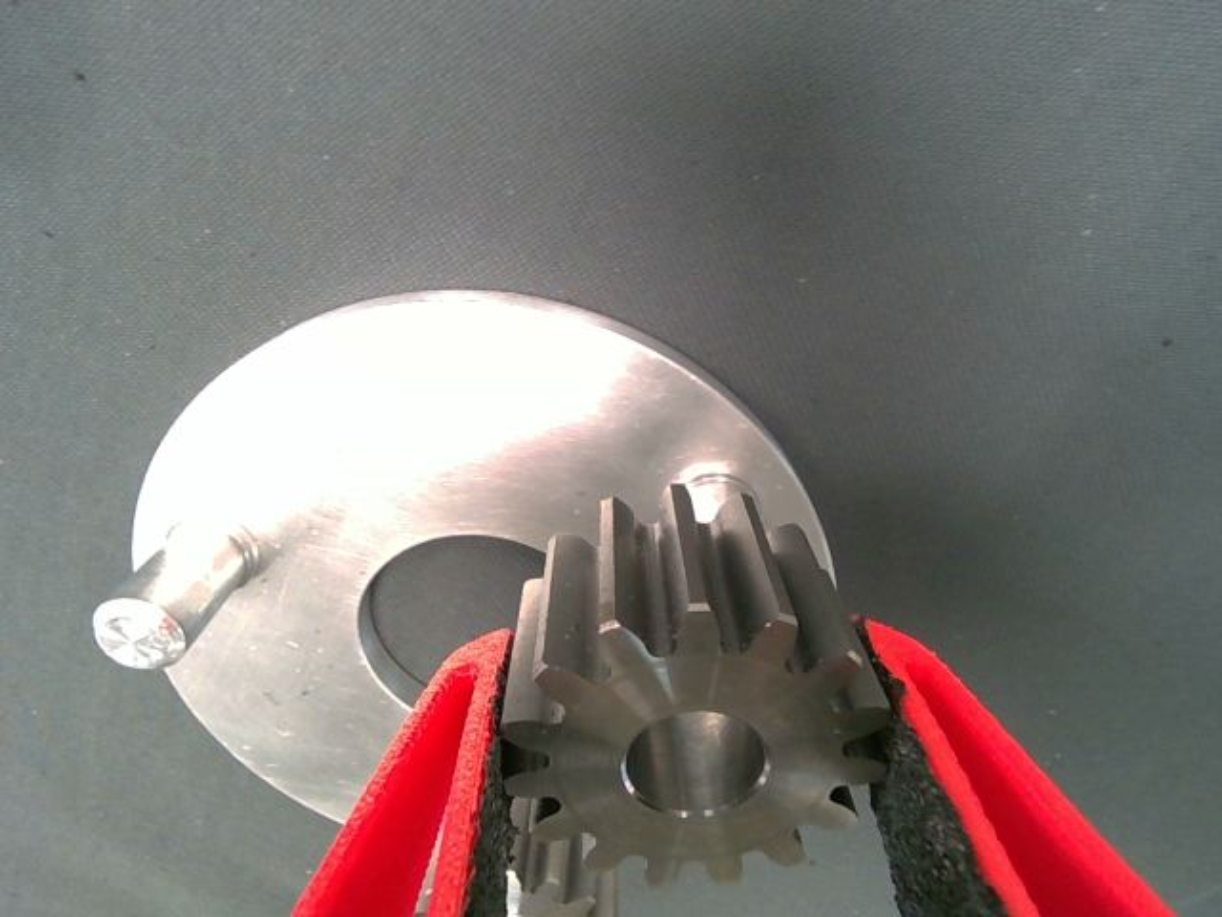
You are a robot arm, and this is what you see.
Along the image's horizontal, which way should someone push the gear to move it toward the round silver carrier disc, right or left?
Left.
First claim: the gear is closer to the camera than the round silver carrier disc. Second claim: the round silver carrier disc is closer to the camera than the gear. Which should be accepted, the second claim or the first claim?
The first claim.
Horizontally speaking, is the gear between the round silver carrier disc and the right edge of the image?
Yes.
